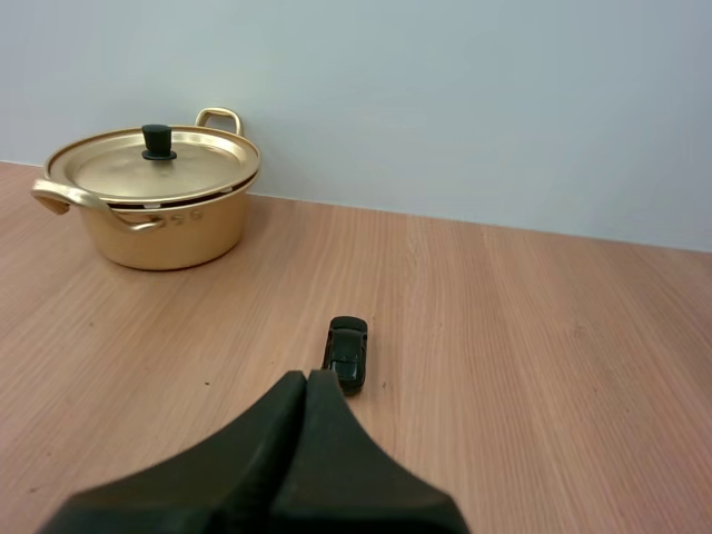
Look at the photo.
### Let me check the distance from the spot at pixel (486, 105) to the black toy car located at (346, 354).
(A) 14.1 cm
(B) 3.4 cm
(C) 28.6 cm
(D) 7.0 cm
C

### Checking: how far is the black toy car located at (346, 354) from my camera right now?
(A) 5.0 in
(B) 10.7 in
B

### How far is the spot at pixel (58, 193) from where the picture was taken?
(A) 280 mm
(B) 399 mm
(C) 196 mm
A

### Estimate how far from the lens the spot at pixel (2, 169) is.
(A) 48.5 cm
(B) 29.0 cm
A

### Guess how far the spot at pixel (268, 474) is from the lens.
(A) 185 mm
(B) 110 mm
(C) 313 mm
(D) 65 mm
D

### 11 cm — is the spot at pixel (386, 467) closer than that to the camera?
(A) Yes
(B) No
A

